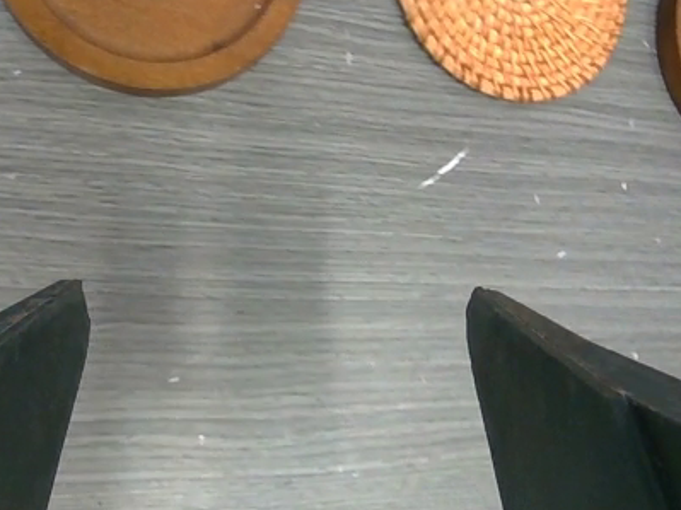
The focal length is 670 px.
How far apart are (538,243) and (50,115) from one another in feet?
0.621

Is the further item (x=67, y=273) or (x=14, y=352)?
(x=67, y=273)

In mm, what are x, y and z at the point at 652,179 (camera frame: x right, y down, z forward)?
(132, -32, 292)

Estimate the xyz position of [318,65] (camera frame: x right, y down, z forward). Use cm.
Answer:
(-0.8, -7.0, 24.4)

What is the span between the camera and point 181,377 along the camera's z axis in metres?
0.226

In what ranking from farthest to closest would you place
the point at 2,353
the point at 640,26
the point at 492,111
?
the point at 640,26 > the point at 492,111 > the point at 2,353

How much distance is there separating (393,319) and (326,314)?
2.6 cm

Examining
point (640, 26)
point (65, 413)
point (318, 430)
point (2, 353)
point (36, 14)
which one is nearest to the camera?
point (2, 353)

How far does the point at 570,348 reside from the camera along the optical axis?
4.27 inches

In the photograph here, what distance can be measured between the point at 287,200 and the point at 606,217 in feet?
0.446

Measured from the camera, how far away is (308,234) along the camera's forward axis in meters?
0.241

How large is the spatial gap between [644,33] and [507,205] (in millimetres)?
102

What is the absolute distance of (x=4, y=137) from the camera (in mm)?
208

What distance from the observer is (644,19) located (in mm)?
292

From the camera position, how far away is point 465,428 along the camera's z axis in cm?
26.1

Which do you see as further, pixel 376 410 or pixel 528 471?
pixel 376 410

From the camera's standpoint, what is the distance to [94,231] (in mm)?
217

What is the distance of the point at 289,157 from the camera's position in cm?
23.9

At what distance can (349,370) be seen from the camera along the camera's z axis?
0.807 feet

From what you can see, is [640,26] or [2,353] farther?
[640,26]

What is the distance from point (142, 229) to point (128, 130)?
0.034m

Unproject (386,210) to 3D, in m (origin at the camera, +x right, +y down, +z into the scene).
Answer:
(0.017, -0.017, 0.252)

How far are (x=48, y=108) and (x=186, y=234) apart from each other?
6.2 cm
